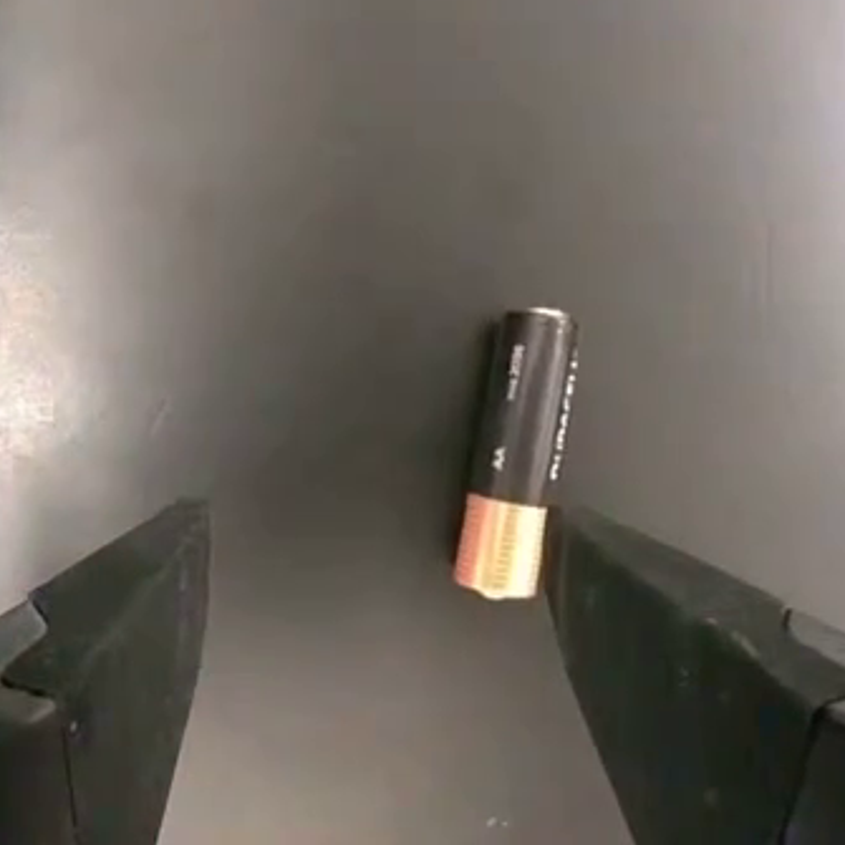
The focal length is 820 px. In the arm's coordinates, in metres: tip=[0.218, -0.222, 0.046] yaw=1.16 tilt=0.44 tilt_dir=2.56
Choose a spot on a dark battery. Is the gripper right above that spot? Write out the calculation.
Dark battery: pixel (515, 467)
Going straight down, the gripper lands at: (340, 523)
Gap right in the image ≈ 0.030 m
Gap up in the image ≈ 0.010 m
Image right, in the arm's axes = (cos(yaw), sin(yaw)) = (cos(1.16), sin(1.16)) = (0.399, 0.917)
Image up, in the arm's axes = (-sin(yaw), cos(yaw)) = (-0.917, 0.399)
Move = gap right × image right + gap up × image up = 0.030 × (0.399, 0.917) + 0.010 × (-0.917, 0.399) = (0.003, 0.032) m
Target = tip + move = (0.218, -0.222) + (0.003, 0.032) = (0.221, -0.190) m
Length of the move = √(0.003² + 0.032²) = 0.032 m
Lined up (within 0.02 m)? 0.032 ≥ 0.02, so no
